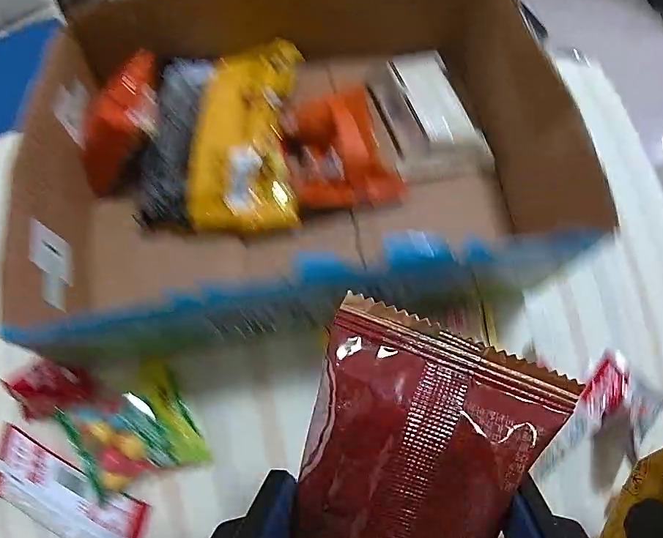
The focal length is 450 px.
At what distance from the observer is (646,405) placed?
0.994 feet

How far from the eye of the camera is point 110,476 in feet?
0.879

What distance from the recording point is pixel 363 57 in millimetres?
395

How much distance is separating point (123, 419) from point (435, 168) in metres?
0.298

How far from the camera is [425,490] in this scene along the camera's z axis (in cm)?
9.9

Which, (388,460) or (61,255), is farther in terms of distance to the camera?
(61,255)

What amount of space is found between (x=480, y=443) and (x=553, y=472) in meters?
0.252

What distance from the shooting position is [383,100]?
0.364m

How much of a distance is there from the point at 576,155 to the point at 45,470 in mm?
443

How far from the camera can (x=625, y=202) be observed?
1.212ft

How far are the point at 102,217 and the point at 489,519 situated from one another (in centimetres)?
33.4

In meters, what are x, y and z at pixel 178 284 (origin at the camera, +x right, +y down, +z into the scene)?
(-0.110, 0.008, 0.312)

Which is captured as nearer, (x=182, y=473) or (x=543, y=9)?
(x=182, y=473)

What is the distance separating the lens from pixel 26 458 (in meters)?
0.271

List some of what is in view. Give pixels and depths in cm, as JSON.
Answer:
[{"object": "dark red snack packet", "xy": [423, 471], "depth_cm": 10.0}, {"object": "red-white packet", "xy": [64, 508], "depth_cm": 26.1}, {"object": "open cardboard box", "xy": [540, 105], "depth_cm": 29.5}]

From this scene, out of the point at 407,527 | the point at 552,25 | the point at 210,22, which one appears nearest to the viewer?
the point at 407,527

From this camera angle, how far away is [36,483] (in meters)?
0.265

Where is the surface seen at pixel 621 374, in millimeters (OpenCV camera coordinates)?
(236, 78, 305)
